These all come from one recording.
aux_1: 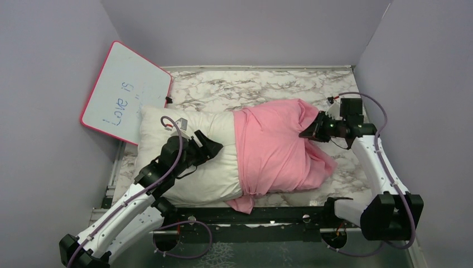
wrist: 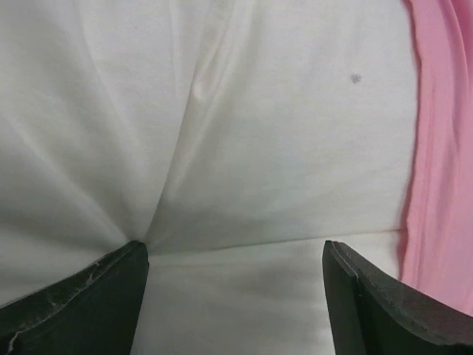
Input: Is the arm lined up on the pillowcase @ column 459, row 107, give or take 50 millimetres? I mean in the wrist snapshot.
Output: No
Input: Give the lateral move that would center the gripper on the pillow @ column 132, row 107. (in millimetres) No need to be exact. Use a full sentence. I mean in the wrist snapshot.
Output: The left/right gap between the gripper fingers and the pillow @ column 132, row 107 measures 29 millimetres left.
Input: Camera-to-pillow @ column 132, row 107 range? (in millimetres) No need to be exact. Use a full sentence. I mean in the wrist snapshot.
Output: Along the camera's viewing axis, the pillow @ column 132, row 107 is 125 millimetres out.
